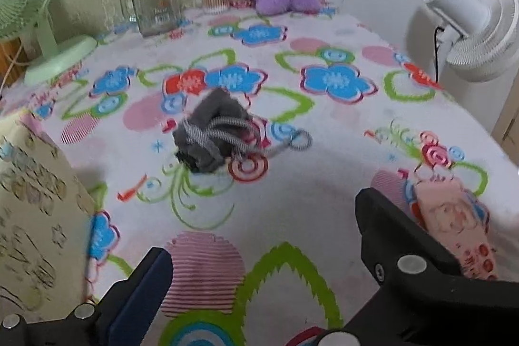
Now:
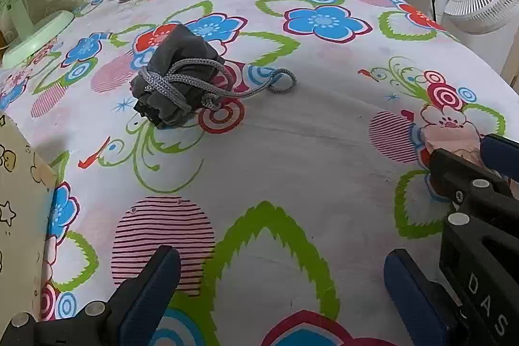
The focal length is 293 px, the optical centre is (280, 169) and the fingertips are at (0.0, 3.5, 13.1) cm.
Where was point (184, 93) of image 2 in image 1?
[218, 146]
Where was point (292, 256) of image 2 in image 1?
[307, 285]
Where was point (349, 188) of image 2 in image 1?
[352, 234]
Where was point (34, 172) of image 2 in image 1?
[79, 200]
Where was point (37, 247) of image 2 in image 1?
[80, 267]
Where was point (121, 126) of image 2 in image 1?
[157, 166]
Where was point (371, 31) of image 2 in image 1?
[377, 92]
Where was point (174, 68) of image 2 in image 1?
[212, 124]
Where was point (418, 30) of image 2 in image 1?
[418, 91]
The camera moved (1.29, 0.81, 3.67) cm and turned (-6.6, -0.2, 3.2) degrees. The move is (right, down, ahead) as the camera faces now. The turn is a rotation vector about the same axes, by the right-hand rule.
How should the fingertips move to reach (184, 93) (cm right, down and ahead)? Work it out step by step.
Same point in image 1: (218, 146)
Lens distortion: too large to triangulate
Estimated depth: about 15.9 cm
Right of the camera: about -5.6 cm
Down from the camera: about -4.4 cm
From the fingertips = (right, down, depth) - fingertips = (-5.6, -4.4, 15.9) - (0.0, 3.5, 13.1) = (-5.6, -7.9, 2.8) cm
Between the fingers? no
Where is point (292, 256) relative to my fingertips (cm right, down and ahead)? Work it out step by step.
Same point in image 1: (307, 285)
Lens distortion: small
With the camera's turn undone = (307, 285) rotated by (6.6, 0.2, -3.2) degrees = (312, 246)
Shift in x = 312 - 292 = 20 px
Pixels from centre = 312 - 280 = 32 px
Depth = (focal length * move right - pixels from centre * move ahead) / shift = (293 * 1.29 - 32 * 3.67) / 20 = (377.97 - 117.44) / 20 = 260.53 / 20 = 13.0 cm
Right of the camera = (x - centre x) * depth / focal length = (292 - 280) * 13.0 / 293 = 0.5 cm
Down from the camera = (y - centre y) * depth / focal length = (256 - 169) * 13.0 / 293 = 3.9 cm
From the fingertips = (right, down, depth) - fingertips = (0.5, 3.9, 13.0) - (0.0, 3.5, 13.1) = (0.5, 0.4, -0.1) cm
Between the fingers? yes
